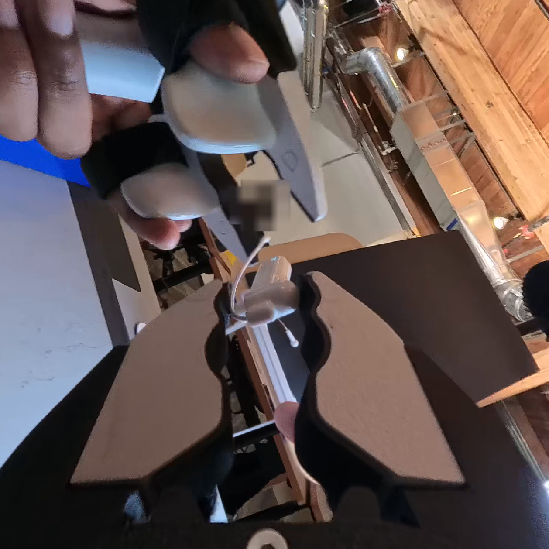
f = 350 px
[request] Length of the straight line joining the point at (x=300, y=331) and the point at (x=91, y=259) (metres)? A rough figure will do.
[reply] 0.29 metres
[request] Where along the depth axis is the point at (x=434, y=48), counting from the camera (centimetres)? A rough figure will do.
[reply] 343 centimetres
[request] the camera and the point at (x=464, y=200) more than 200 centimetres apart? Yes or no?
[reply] yes
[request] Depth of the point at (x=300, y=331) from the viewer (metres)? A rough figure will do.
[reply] 0.49 metres
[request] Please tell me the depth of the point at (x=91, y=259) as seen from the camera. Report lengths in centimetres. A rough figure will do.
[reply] 43 centimetres
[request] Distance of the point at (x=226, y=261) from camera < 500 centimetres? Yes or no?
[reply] yes
